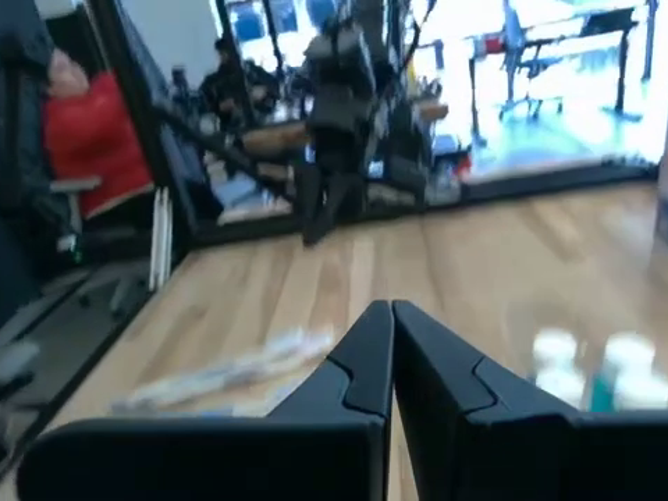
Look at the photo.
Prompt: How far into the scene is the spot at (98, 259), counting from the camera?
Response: about 0.778 meters

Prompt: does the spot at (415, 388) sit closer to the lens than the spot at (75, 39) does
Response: yep

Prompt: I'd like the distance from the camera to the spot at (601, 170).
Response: about 0.654 meters

